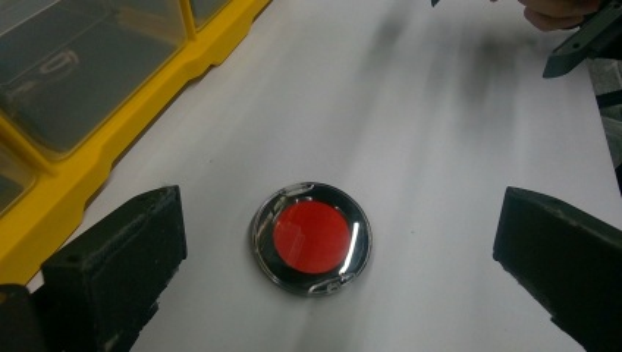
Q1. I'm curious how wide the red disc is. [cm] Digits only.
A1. 4.1

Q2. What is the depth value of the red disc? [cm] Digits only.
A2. 17.1

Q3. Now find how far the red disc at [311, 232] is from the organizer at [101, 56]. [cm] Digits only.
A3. 13.7

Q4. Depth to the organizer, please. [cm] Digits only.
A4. 15.6

